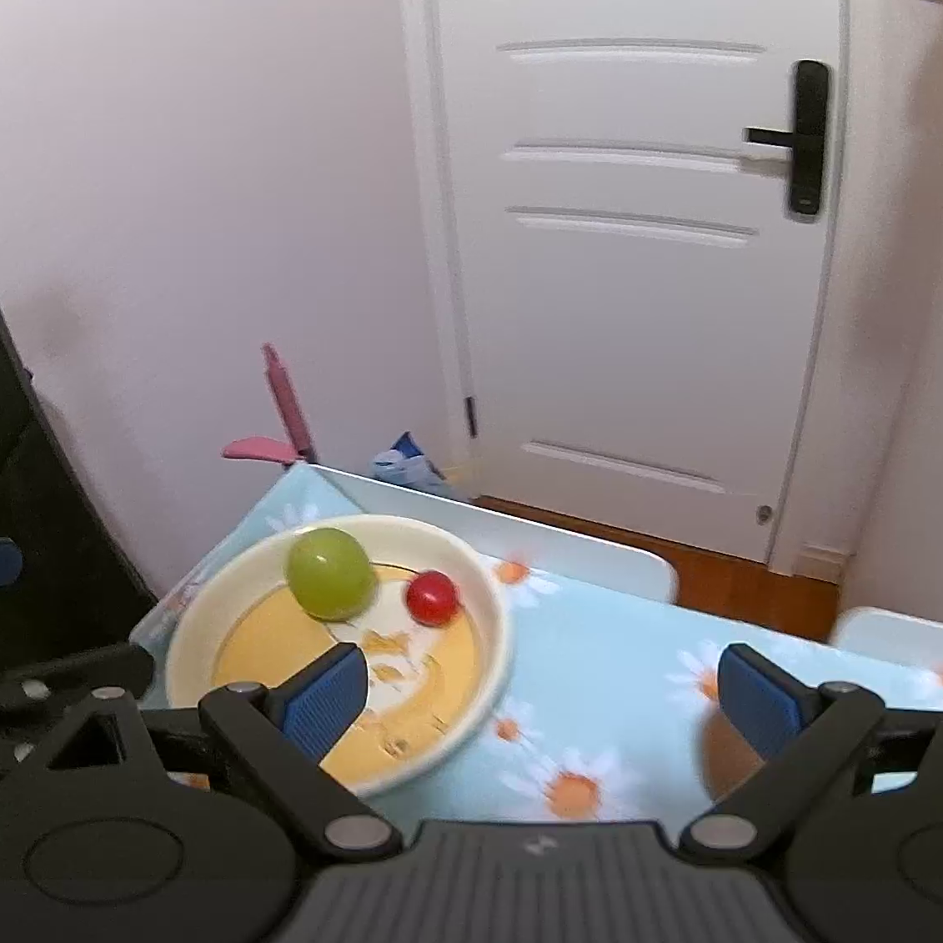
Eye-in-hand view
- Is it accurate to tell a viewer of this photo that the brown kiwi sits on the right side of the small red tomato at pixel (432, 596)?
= yes
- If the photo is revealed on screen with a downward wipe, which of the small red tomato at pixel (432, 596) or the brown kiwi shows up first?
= the small red tomato
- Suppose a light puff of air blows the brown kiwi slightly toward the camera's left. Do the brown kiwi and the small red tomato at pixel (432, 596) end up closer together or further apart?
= closer together
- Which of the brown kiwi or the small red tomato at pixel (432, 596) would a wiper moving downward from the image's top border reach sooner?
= the small red tomato
